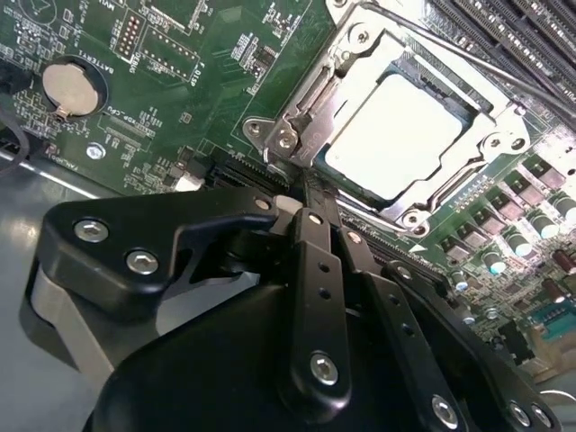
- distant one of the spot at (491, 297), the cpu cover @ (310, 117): The spot at (491, 297)
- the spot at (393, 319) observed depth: 3.3 inches
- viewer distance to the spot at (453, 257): 6.9 inches
